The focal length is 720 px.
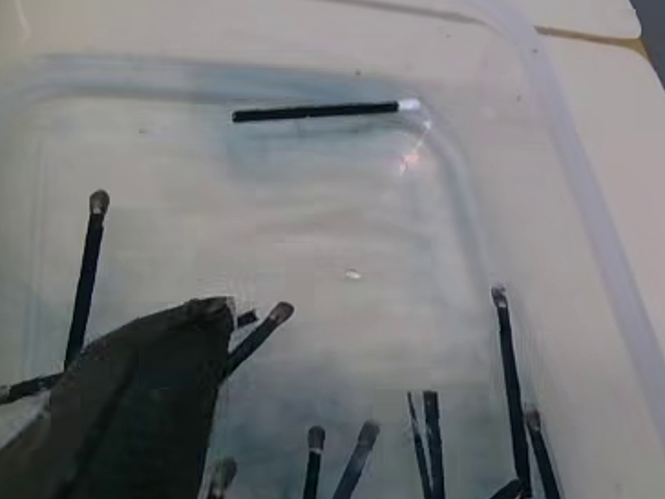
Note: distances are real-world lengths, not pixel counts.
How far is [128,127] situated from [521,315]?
0.12 m

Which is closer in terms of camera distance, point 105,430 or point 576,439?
point 105,430

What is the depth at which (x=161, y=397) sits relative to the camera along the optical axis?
7.9 cm

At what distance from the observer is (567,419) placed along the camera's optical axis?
0.18 metres

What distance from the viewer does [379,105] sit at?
0.22 metres

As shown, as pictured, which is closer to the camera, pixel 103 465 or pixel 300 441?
pixel 103 465

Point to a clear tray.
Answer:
(576,172)

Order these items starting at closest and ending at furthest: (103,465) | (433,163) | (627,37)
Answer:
(103,465) → (433,163) → (627,37)

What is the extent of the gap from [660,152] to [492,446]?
0.462ft

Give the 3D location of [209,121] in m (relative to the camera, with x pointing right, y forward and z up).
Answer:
(-0.033, 0.199, 0.035)

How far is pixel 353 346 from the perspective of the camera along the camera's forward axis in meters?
0.18

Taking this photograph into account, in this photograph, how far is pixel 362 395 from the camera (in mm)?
173

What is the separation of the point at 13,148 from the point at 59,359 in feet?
0.18

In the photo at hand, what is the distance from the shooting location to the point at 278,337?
0.17 m

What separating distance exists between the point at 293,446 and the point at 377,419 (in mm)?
22

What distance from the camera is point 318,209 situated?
19.7cm

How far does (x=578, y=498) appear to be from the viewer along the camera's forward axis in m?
0.17

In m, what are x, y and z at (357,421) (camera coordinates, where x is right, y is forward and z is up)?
(0.006, 0.170, -0.040)
